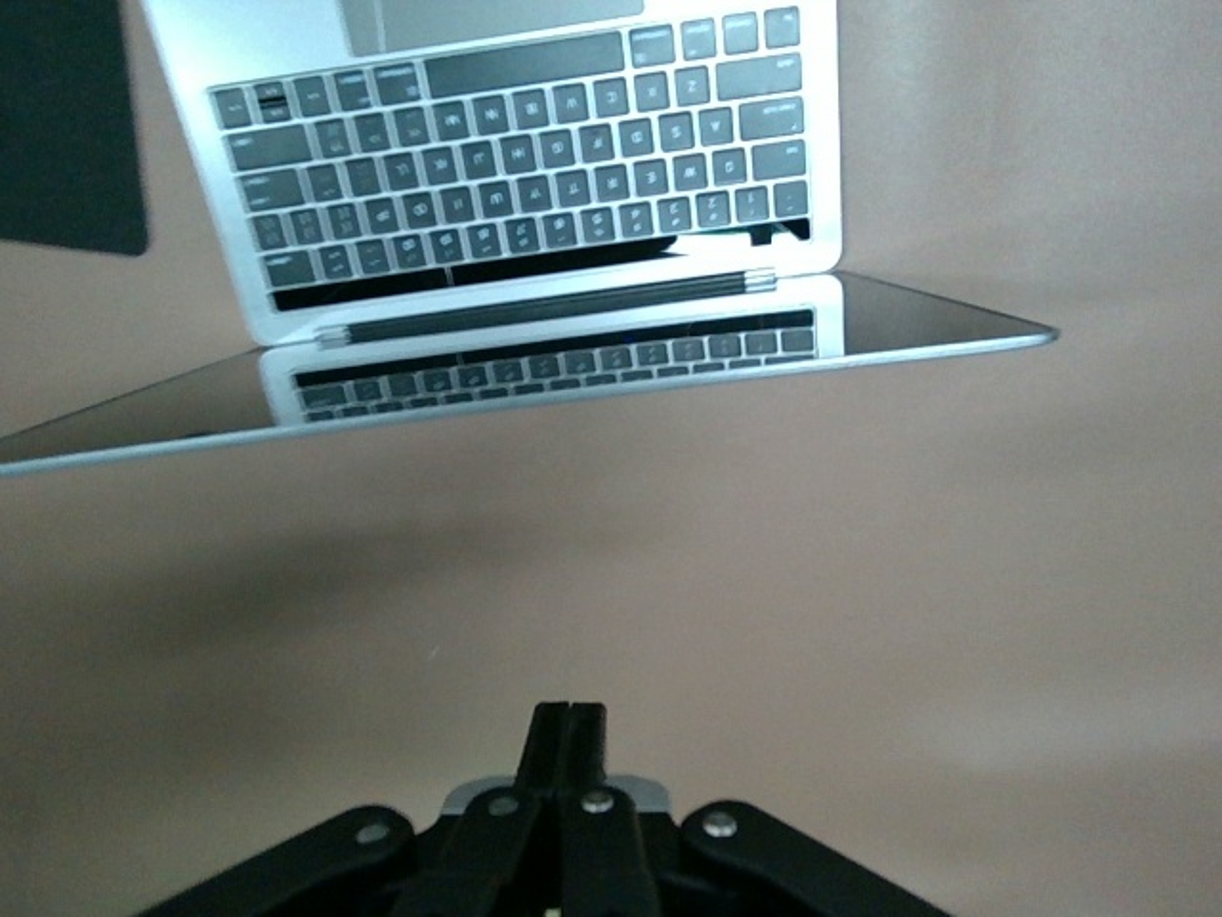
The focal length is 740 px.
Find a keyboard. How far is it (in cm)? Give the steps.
Position in the image: (413, 170)
Opposite edges: (242, 200), (806, 113)
Size in the image = sqrt((806 - 242)**2 + (200 - 113)**2) = 571 px
Real size ~ 27.1 cm
Distance from the camera = focal length * real size / size in the image = 740 * 27.1 / 571 = 35.1 cm
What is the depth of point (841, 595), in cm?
44.2
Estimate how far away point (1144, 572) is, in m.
0.437
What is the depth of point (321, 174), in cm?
35.0
